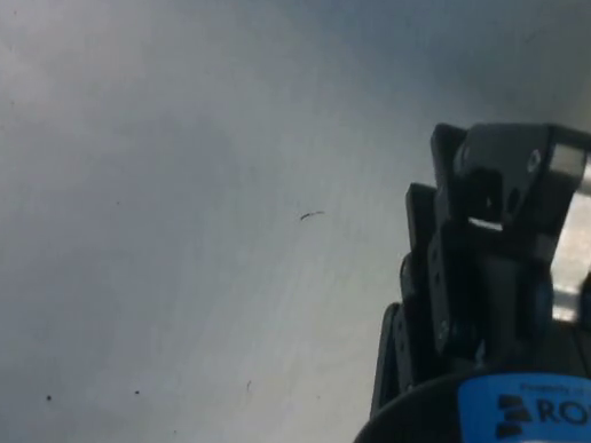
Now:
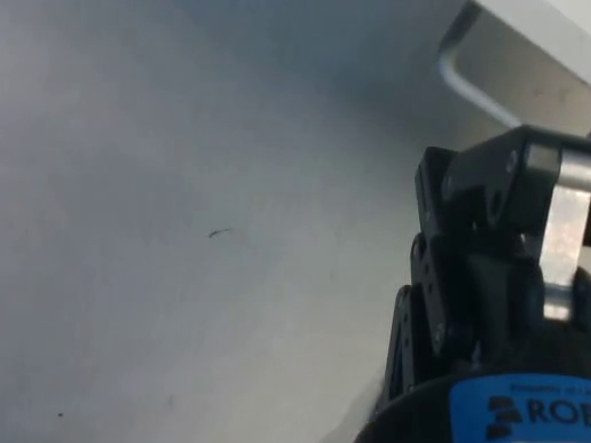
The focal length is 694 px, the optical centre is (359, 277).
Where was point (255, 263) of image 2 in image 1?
[345, 249]
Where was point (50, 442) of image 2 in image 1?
[123, 420]
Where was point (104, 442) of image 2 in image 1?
[177, 423]
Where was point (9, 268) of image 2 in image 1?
[97, 239]
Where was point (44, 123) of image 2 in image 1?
[143, 91]
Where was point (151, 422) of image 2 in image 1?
[226, 406]
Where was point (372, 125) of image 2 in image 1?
[479, 111]
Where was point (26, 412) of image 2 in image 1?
[102, 388]
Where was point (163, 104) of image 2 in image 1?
[265, 79]
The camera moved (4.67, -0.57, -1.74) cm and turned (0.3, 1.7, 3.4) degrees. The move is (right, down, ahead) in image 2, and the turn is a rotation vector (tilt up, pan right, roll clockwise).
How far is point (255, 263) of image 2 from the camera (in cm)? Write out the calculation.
Same point in image 1: (345, 249)
Lens distortion: small
Corrected for the turn = (345, 249) rotated by (-0.3, -1.7, -3.4) degrees = (323, 254)
Disparity in x = 323 - 255 = 68 px
Pixels from centre = 323 - 359 = -36 px
Depth = (focal length × move right - pixels from centre × move ahead) / disparity = (694 × 4.67 - (-36) × (-1.74)) / 68 = (3240.98 - 62.64) / 68 = 3178.34 / 68 = 46.7 cm
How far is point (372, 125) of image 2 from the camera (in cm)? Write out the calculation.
Same point in image 1: (479, 111)
Lens distortion: small
Corrected for the turn = (479, 111) rotated by (-0.3, -1.7, -3.4) degrees = (448, 109)
Disparity in x = 448 - 372 = 76 px
Pixels from centre = 448 - 359 = 89 px
Depth = (focal length × move right - pixels from centre × move ahead) / disparity = (694 × 4.67 - 89 × (-1.74)) / 76 = (3240.98 - (-154.86)) / 76 = 3395.84 / 76 = 44.7 cm
